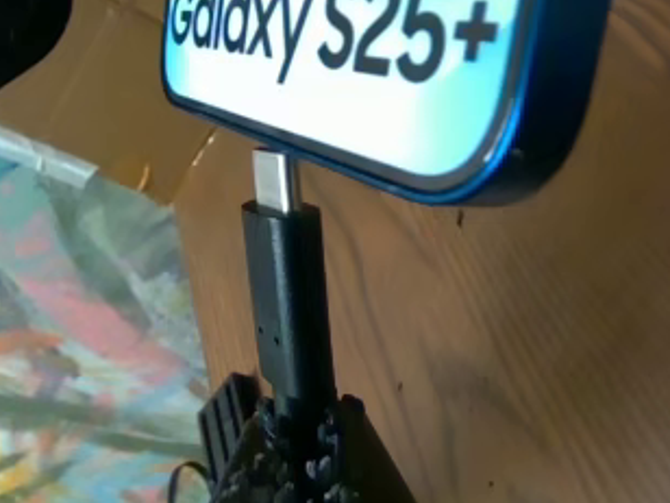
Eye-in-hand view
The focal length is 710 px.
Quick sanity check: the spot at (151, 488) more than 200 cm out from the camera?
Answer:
No
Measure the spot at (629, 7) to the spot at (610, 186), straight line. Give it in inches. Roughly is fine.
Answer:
About 5 in.
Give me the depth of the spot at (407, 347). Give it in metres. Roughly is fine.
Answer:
0.48 m or so.
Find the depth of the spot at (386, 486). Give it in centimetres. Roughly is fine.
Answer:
7 cm, roughly.
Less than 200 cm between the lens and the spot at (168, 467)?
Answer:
Yes
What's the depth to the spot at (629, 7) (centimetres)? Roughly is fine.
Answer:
Somewhere near 43 cm.
